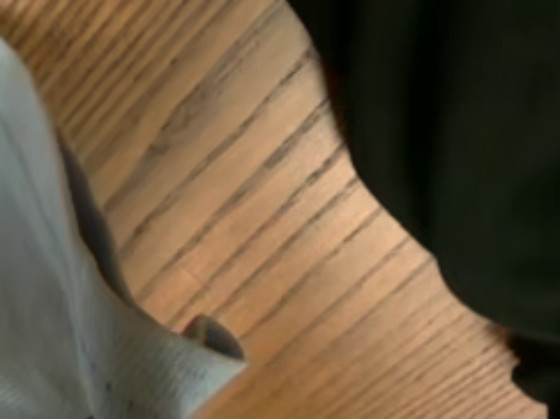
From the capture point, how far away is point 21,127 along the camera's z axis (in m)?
0.14

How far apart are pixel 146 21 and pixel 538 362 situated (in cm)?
13.0

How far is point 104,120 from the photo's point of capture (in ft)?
0.52

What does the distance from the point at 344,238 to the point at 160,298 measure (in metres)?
0.05

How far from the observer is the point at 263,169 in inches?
6.85

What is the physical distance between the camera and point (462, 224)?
0.16 m

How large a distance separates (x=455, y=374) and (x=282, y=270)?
0.06 m

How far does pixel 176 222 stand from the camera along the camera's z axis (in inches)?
7.01

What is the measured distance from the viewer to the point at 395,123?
15.7 centimetres

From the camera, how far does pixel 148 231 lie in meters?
0.18

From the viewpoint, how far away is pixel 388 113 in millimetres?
156

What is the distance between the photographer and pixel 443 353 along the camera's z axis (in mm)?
217

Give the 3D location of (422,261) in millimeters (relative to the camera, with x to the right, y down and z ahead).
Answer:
(34, 13, 197)

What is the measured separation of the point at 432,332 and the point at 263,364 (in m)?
0.04

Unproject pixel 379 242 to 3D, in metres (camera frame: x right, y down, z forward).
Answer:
(0.023, 0.008, 0.192)

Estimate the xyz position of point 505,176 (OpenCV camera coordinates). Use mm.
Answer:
(43, -7, 158)

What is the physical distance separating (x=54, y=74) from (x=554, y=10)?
9.5cm
